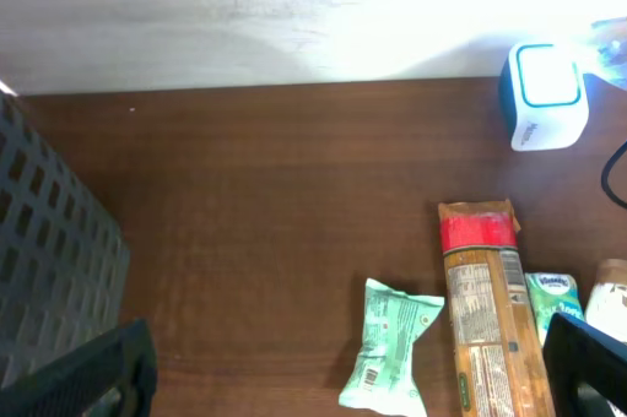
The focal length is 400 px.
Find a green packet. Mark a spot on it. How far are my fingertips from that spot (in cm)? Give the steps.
Where the fingertips would meet: at (349, 338), depth ≈ 9.5 cm
Green packet: at (551, 287), depth ≈ 42.5 cm
Forward = object depth - fingertip depth = 42.5 - 9.5 = 33.0 cm
Right of the fingertips ≈ 21.4 cm
Down from the fingertips ≈ 6.3 cm
Straight-line distance = √(forward² + right² + down²) = √(33.0² + 21.4² + 6.3²) = 39.8 cm
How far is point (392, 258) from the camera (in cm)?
48.1
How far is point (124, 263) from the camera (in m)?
0.48
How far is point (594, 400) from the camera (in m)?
0.08
